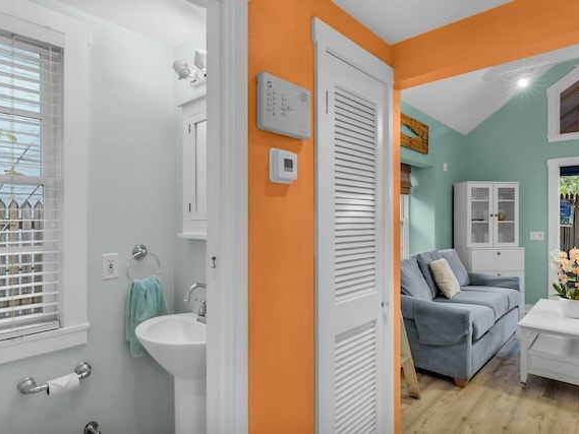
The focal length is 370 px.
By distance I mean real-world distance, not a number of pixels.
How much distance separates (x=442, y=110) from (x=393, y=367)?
3.50 metres

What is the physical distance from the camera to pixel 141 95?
2060 millimetres

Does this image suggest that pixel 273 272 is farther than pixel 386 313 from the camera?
No

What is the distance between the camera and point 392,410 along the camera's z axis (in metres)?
2.02

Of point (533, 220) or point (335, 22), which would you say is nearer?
point (335, 22)

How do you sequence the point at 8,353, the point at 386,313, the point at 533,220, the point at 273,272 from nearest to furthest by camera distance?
the point at 273,272, the point at 8,353, the point at 386,313, the point at 533,220

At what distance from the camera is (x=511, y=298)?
3.93m

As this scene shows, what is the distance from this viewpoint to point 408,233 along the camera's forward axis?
477 cm

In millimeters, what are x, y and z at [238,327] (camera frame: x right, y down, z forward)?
(-165, 361, 1217)

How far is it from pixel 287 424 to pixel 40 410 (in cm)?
117

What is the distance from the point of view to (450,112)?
466 cm

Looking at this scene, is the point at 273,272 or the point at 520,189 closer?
the point at 273,272

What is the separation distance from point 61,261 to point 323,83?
1.45 meters

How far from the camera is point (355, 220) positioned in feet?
5.69

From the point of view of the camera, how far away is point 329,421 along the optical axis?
5.14ft

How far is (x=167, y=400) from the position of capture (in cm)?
218

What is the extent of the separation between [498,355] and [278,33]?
3.65 m

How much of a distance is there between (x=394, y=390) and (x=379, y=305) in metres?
0.54

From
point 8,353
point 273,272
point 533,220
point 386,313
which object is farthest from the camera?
point 533,220

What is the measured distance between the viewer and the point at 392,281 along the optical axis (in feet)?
6.54

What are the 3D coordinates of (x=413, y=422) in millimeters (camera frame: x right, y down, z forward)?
(828, 1369, 2469)

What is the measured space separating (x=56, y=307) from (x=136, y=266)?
16.1 inches

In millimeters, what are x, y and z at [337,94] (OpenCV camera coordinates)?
(211, -541, 1636)
